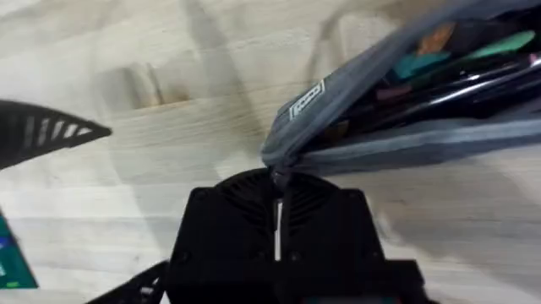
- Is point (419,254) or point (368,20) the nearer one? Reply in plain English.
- Point (368,20) is in front.
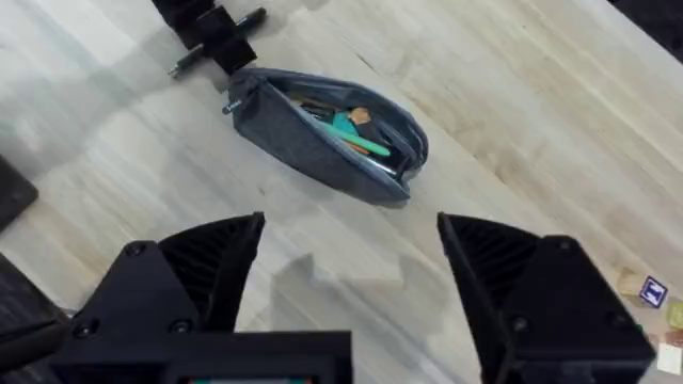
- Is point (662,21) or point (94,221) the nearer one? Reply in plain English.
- Point (94,221) is in front.
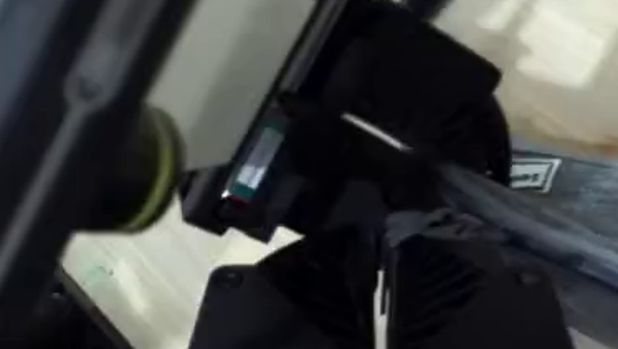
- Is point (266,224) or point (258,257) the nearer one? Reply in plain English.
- Point (266,224) is in front.
